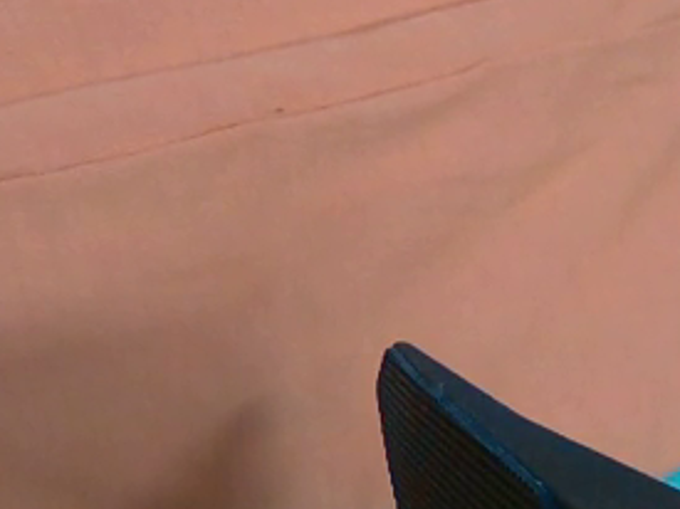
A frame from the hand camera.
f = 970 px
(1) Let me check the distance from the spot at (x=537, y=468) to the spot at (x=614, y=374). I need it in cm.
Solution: Around 13.3 cm
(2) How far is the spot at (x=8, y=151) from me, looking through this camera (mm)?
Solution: Around 170 mm
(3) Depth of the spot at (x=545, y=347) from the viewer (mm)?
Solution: Around 217 mm
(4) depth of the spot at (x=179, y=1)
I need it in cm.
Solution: Around 19.1 cm
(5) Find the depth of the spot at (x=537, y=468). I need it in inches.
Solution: Around 3.9 in
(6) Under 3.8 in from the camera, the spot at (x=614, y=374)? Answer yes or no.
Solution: No
